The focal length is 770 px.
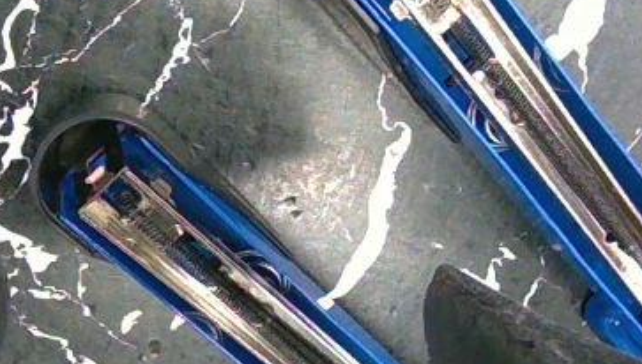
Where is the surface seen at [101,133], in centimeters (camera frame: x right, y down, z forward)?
(-4.5, -1.0, 15.3)

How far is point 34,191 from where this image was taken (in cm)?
16.1

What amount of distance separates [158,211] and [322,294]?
48 mm

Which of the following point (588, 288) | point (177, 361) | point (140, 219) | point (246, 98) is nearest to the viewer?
point (140, 219)

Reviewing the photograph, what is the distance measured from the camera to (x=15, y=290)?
0.172 m

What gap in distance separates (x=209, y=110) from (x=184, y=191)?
25mm

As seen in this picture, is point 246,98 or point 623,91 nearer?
point 246,98

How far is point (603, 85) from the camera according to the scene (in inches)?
7.88

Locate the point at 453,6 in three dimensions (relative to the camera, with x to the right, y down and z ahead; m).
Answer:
(0.025, -0.033, 0.149)

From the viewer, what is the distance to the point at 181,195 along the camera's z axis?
153mm

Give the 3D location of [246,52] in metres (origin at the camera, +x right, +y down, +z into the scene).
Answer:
(-0.017, -0.029, 0.168)

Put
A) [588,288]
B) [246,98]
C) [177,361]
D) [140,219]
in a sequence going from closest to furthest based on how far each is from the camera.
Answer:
[140,219] < [246,98] < [177,361] < [588,288]

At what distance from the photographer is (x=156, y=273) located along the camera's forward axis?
0.504ft

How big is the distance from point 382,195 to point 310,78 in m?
0.037

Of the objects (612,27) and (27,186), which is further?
(612,27)

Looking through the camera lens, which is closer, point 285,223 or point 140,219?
point 140,219

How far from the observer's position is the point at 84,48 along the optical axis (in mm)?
156

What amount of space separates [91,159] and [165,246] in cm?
2.3

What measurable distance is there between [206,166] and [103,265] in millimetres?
35

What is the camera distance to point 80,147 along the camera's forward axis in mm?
155

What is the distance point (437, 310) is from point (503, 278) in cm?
7.8

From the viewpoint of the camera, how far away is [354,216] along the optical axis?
0.192 m

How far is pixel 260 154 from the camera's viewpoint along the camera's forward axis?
17.8cm
